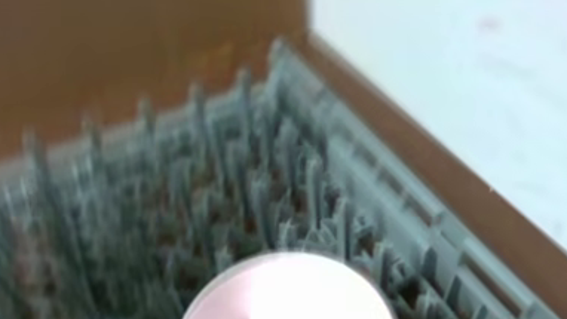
Which of the two, the spot at pixel [441, 276] or the spot at pixel [342, 46], is further from the camera? Reply in plain English. The more distant is the spot at pixel [342, 46].
Of the two, the spot at pixel [23, 279] and the spot at pixel [566, 52], which is closest to the camera? Reply in plain English. That would be the spot at pixel [566, 52].
What distance is there between the spot at pixel [441, 276] and the spot at pixel [23, 279]? Reply in plain English. Approximately 372 mm.
how much behind the spot at pixel [558, 195] is the spot at pixel [208, 79]
Reply in plain English. Approximately 277 mm.
How far away does the spot at pixel [103, 21] sit from the point where this was shot? Reply in plain English. Roughly 647 mm from the viewpoint.
